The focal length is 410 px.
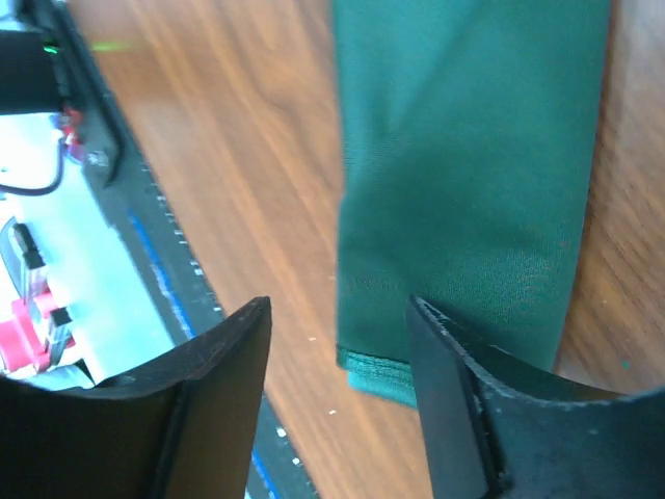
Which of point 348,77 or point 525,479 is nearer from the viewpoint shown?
point 525,479

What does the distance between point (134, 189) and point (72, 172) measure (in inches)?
6.15

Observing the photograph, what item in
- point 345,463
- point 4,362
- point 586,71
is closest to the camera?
point 586,71

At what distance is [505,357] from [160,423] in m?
0.070

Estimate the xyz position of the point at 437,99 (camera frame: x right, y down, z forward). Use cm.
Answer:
(3.1, -5.0, 13.0)

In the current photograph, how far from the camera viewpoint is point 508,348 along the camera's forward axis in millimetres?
134

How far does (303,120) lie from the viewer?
188 mm

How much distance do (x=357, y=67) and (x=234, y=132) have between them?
3.98 inches

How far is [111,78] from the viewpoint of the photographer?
1.027ft

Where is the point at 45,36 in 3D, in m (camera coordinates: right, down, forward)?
(-0.240, -0.178, 0.329)

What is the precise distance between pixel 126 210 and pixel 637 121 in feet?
1.216

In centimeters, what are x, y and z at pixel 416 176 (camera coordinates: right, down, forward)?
(2.6, -2.7, 14.0)

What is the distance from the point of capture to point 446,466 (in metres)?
0.095

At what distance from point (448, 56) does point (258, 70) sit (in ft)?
0.352

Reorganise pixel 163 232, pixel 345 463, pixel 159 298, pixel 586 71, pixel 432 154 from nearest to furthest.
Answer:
1. pixel 586 71
2. pixel 432 154
3. pixel 345 463
4. pixel 163 232
5. pixel 159 298

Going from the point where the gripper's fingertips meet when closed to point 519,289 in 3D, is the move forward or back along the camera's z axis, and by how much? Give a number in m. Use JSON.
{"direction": "back", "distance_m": 0.021}

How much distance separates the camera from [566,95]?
109 mm

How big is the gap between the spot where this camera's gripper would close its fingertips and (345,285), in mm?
19

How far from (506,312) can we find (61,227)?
60.2 centimetres

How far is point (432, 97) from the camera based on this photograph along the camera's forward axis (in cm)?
13.1

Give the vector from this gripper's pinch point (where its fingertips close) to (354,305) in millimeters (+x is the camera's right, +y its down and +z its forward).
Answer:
(7, 2, 16)

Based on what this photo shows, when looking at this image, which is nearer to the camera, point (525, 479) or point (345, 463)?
point (525, 479)

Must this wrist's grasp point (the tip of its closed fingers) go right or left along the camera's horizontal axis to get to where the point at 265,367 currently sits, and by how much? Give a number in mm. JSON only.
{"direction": "left", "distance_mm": 24}

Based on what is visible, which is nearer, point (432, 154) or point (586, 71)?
point (586, 71)

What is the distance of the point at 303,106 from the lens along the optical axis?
0.185 metres

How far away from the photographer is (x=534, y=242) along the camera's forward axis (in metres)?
0.123

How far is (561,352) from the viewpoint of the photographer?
13.9cm
